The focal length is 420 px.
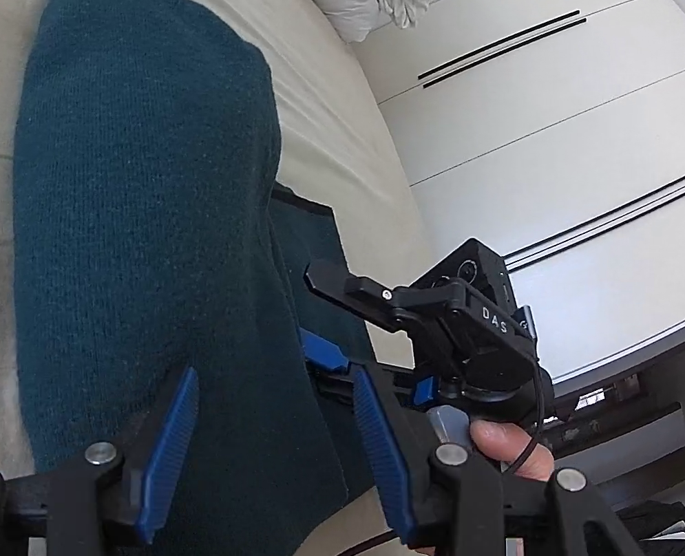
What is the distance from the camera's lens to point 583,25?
165.6cm

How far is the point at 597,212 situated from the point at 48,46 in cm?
190.9

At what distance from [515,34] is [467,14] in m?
0.309

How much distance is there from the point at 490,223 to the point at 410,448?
1.853 meters

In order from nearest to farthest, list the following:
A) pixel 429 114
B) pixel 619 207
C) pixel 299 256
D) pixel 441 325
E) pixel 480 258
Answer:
pixel 441 325 < pixel 480 258 < pixel 299 256 < pixel 619 207 < pixel 429 114

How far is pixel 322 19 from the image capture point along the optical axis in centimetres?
102.5

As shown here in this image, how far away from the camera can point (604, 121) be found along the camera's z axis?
5.213ft

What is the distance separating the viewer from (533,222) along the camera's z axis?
1708 millimetres

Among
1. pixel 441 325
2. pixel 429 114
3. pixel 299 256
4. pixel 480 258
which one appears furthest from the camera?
pixel 429 114

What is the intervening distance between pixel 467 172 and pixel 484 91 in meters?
0.443

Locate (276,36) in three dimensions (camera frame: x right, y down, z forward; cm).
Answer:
(-8.9, -37.0, 56.8)

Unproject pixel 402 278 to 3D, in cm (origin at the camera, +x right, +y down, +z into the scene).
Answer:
(9.8, 0.1, 68.7)

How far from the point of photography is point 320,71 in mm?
733

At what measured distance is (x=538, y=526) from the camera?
0.065 m

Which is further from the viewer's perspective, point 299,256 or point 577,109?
point 577,109

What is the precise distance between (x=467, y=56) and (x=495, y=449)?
2.203 meters

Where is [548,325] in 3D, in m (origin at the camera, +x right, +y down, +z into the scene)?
(0.866, 0.201, 1.617)

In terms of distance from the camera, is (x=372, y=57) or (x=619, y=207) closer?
(x=619, y=207)

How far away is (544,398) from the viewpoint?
221mm

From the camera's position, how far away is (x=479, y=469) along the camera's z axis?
0.072 m

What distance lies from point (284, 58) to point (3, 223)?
0.523 m

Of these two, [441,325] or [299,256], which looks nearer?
[441,325]

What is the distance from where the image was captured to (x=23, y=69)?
147mm
